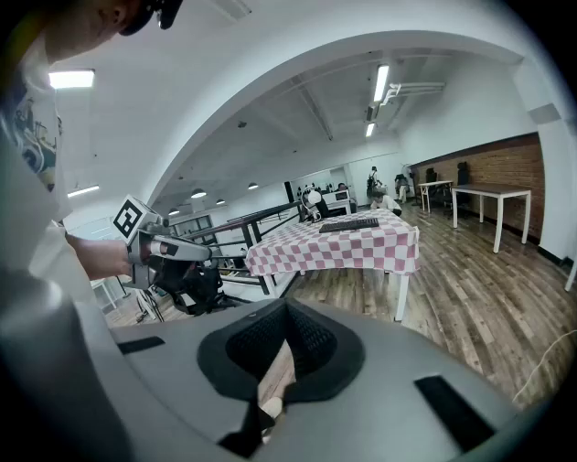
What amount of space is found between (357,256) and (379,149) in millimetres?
6982

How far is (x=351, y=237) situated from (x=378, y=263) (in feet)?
0.95

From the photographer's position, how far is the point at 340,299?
1340mm

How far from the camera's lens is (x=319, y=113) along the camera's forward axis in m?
3.51

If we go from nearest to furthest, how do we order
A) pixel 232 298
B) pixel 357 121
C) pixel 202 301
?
pixel 202 301
pixel 232 298
pixel 357 121

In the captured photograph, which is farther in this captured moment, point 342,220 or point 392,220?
point 342,220

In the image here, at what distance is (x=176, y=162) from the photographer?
1.77m

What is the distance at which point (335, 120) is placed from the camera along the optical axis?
13.498 ft

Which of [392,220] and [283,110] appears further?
[283,110]

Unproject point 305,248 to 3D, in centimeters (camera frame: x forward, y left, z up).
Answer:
(101.5, -12.8, -12.9)

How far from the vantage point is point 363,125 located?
4.64 meters

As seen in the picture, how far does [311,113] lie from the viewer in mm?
3556

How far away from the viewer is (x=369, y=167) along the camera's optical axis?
19.011ft

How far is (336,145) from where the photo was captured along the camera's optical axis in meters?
6.11

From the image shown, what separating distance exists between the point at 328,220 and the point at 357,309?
3.151 ft

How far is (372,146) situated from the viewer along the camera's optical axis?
5.36m

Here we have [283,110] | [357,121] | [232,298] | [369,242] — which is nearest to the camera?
[369,242]

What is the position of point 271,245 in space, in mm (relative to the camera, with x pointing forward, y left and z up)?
(1158, 147, -124)

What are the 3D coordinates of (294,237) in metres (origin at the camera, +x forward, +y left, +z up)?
(1.199, -0.055, -0.056)

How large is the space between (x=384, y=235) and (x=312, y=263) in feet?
1.85

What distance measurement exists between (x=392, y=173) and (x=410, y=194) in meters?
1.25

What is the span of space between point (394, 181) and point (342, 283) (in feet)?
21.06

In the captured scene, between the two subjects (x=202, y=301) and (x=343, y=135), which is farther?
(x=343, y=135)
